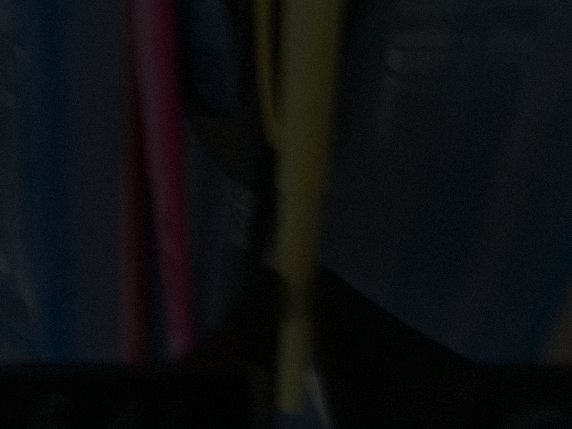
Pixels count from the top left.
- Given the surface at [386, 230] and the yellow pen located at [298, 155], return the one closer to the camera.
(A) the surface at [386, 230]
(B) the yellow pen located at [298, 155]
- (B) the yellow pen located at [298, 155]
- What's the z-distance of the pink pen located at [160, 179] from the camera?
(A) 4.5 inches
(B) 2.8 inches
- (A) 4.5 inches
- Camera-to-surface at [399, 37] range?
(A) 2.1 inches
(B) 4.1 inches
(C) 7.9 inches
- (B) 4.1 inches
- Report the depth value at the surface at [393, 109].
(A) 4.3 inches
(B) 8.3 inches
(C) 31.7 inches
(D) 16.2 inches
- (A) 4.3 inches
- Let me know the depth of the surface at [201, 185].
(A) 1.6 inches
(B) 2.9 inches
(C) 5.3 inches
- (C) 5.3 inches
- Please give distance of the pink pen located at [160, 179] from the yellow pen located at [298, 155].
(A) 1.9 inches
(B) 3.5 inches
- (A) 1.9 inches
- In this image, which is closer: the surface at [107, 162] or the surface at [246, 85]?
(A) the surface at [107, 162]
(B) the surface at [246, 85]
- (B) the surface at [246, 85]
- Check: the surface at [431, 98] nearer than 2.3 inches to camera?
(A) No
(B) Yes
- (A) No
